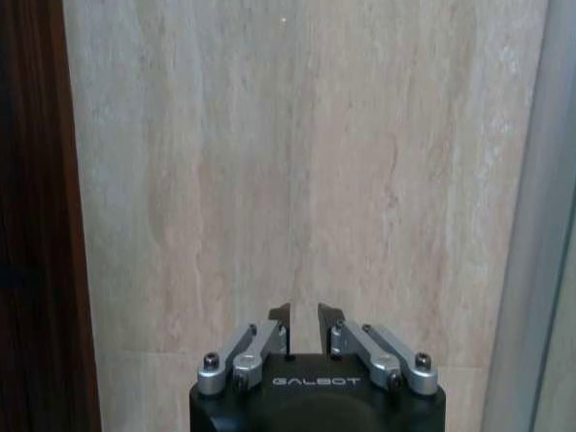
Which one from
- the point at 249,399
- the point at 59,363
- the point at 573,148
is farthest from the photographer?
the point at 59,363

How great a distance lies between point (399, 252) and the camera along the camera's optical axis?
375 millimetres

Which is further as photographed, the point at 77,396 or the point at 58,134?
the point at 77,396

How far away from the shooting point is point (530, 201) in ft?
1.175

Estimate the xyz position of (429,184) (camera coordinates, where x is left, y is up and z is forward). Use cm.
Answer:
(-16.4, 2.7, 36.0)

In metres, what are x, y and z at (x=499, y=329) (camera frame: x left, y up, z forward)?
(-0.265, -0.106, 0.387)

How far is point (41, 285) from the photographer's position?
35.7 cm

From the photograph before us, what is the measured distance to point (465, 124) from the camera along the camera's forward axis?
0.347 metres

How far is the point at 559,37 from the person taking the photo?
329 millimetres

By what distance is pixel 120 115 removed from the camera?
1.176 feet

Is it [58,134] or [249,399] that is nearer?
[249,399]

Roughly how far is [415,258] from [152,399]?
36.9 centimetres

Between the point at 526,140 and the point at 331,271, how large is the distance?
9.70 inches

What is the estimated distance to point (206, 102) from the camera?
35.4 centimetres

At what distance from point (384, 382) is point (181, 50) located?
32.9 cm

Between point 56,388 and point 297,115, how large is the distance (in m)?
0.380

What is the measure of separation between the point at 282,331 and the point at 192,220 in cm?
24.2

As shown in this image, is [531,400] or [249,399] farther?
[531,400]

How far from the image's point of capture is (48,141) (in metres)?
0.332

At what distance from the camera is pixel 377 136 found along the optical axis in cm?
35.3

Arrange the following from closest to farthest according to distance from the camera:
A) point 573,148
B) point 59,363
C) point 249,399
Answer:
point 249,399, point 573,148, point 59,363

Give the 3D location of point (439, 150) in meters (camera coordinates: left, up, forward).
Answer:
(-0.172, 0.055, 0.353)

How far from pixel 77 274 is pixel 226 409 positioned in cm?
32.8
